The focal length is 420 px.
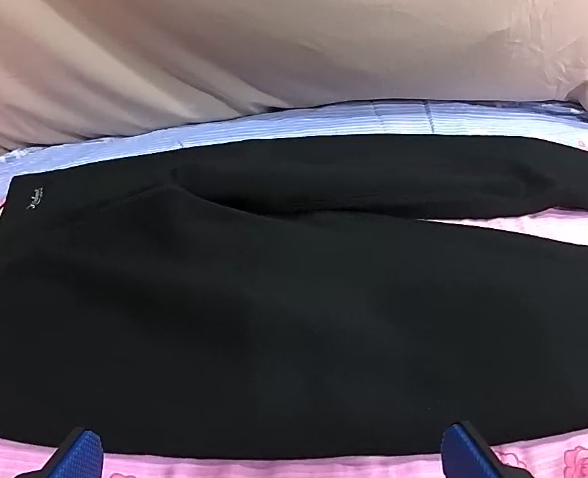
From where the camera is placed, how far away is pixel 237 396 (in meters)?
0.21

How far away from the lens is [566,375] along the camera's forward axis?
20.6 centimetres

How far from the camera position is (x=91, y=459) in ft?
0.30

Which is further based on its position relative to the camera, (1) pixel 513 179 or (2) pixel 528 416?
(1) pixel 513 179

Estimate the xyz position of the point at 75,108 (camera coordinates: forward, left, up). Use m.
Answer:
(0.511, 0.299, 0.194)

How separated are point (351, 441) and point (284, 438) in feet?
0.11

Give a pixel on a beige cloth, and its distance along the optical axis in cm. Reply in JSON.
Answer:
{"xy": [245, 0], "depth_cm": 39.4}

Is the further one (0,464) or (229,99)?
(229,99)

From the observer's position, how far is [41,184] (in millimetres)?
446

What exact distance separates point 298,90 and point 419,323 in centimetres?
36.6

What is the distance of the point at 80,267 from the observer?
0.30 metres

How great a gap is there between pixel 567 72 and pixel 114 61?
1.976 feet

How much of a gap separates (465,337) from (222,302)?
157 millimetres

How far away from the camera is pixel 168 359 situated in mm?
235

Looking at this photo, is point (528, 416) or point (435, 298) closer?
point (528, 416)

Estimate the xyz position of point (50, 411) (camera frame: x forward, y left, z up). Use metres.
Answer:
(0.206, 0.148, -0.099)

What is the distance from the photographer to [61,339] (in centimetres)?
24.9

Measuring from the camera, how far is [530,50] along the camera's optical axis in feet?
1.43
